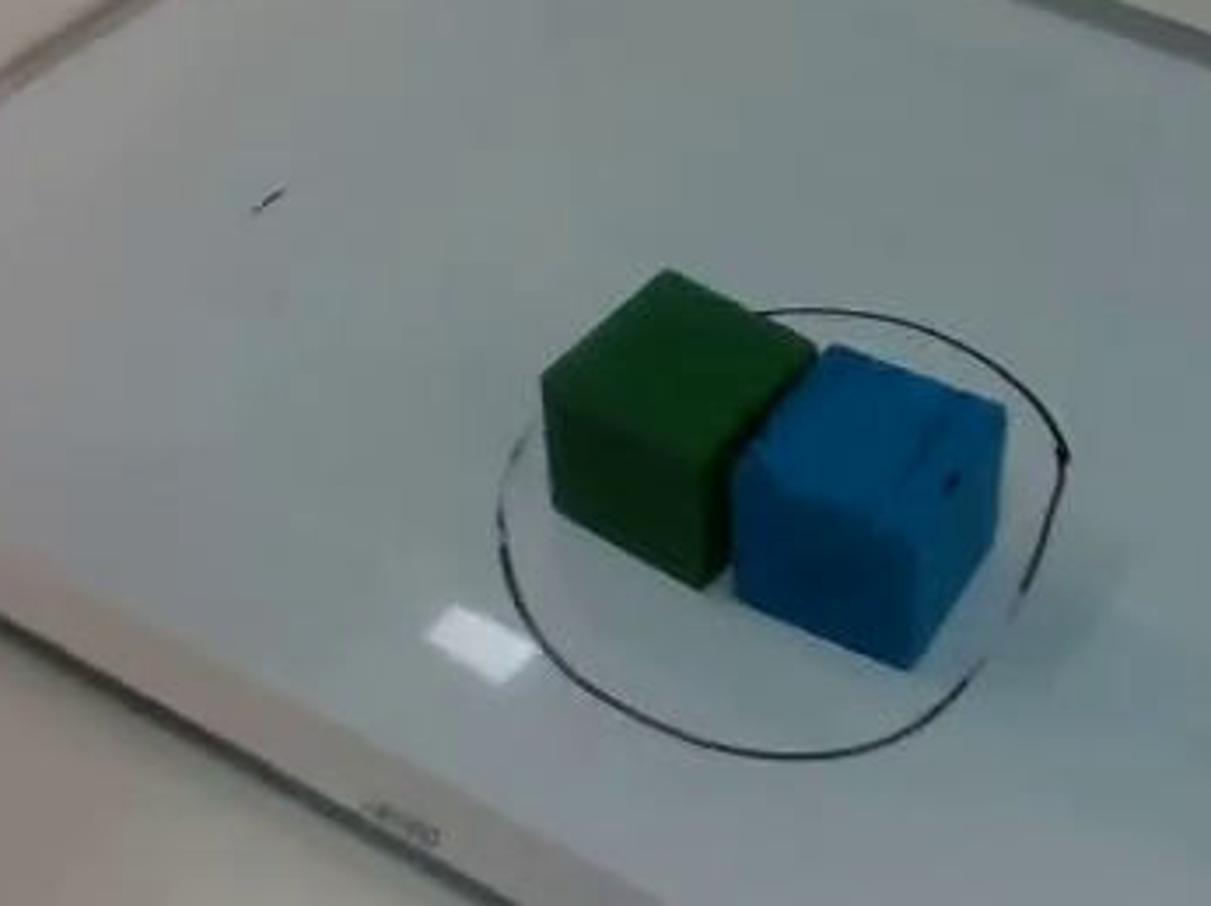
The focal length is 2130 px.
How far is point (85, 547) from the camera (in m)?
0.536
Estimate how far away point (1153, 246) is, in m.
0.632
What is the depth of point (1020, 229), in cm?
63.6
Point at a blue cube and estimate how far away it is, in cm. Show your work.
Pixel: (869, 480)
Endpoints: (814, 631), (916, 374)
Apparent span = sqrt((916 - 814)^2 + (631 - 374)^2) = 277 px
Real span ≈ 6.7 cm
Depth = focal length * real span / apparent span = 2130 * 6.7 / 277 = 51.5 cm
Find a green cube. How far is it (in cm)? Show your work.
Pixel: (659, 397)
Endpoints: (602, 533), (720, 299)
Apparent span = sqrt((720 - 602)^2 + (533 - 299)^2) = 262 px
Real span ≈ 6.5 cm
Depth = focal length * real span / apparent span = 2130 * 6.5 / 262 = 52.8 cm
